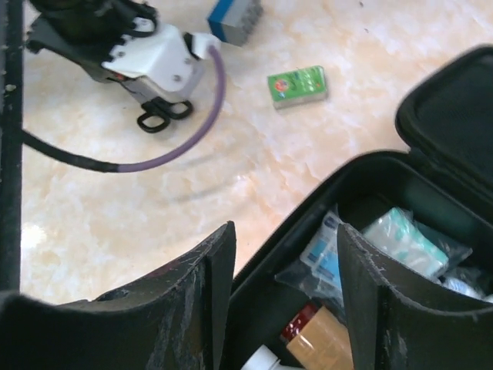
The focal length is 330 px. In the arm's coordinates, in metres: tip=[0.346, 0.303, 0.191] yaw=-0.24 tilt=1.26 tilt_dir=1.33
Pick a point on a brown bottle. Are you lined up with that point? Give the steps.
Brown bottle: at (314, 334)
Where the gripper would land if it went straight down: (290, 278)
Gap right in the image: about 0.019 m
Gap up in the image: about -0.045 m
Image right, in the arm's axes = (cos(yaw), sin(yaw)) = (cos(-0.24), sin(-0.24)) = (0.971, -0.238)
Image up, in the arm's axes = (-sin(yaw), cos(yaw)) = (0.238, 0.971)
Move = gap right * image right + gap up * image up = 0.019 * (0.971, -0.238) + (-0.045) * (0.238, 0.971) = (0.008, -0.048) m
New position = tip + move = (0.346, 0.303) + (0.008, -0.048) = (0.354, 0.255) m
Length of the move = sqrt(0.008^2 + (-0.048)^2) = 0.049 m
Lined up (within 0.02 m)? 0.049 >= 0.02, so no
